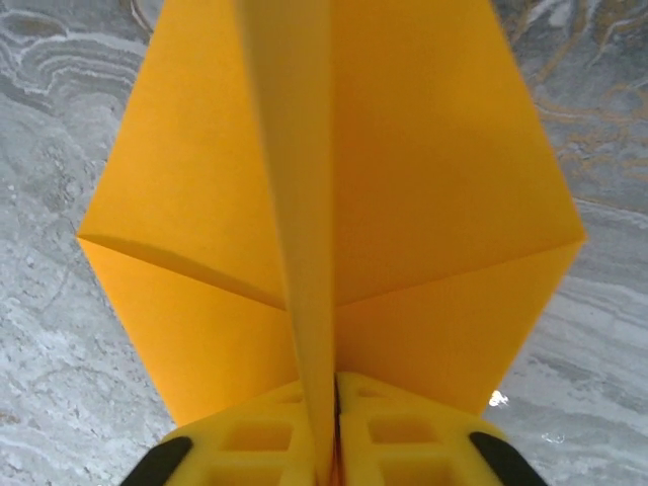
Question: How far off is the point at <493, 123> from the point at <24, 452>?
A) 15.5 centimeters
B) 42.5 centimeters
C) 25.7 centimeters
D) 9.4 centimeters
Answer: A

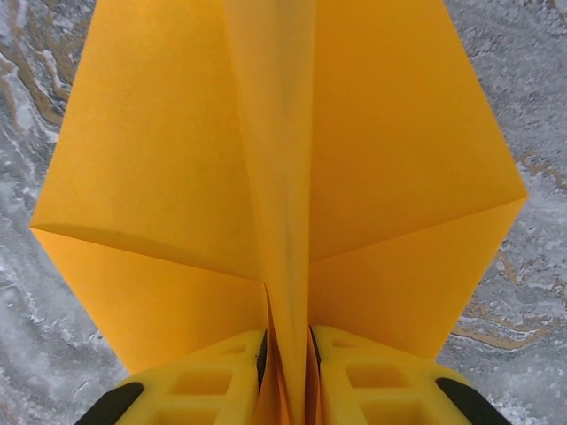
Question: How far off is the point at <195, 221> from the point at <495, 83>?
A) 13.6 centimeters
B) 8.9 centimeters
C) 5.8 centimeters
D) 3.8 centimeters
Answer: B

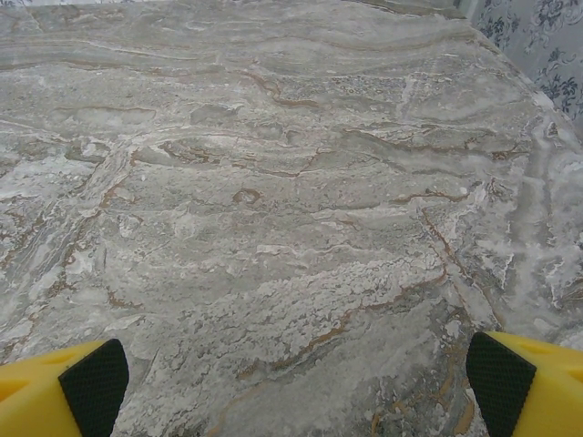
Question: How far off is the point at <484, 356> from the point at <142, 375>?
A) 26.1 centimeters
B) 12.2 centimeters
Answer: B

